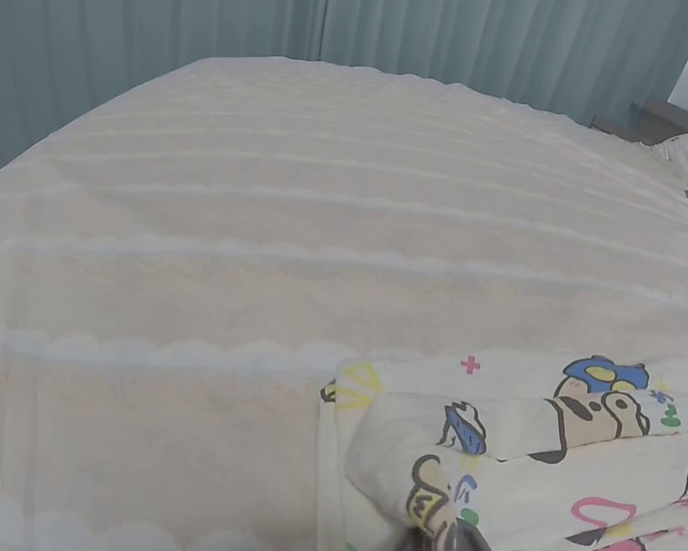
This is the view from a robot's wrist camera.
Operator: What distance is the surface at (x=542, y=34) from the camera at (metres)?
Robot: Relative to the camera, the surface at (x=542, y=34) sits at a depth of 1.164 m.
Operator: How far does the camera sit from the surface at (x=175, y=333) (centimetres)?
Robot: The surface at (x=175, y=333) appears at a camera distance of 15.4 cm.
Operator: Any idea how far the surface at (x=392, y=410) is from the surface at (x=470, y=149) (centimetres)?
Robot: The actual distance between the surface at (x=392, y=410) and the surface at (x=470, y=149) is close to 42.1 cm.
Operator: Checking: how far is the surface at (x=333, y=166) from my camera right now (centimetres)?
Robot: The depth of the surface at (x=333, y=166) is 32.2 cm.
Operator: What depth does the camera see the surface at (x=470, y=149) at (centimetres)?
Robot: Seen from the camera, the surface at (x=470, y=149) lies at a depth of 43.6 cm.
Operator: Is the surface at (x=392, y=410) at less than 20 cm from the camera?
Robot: Yes.
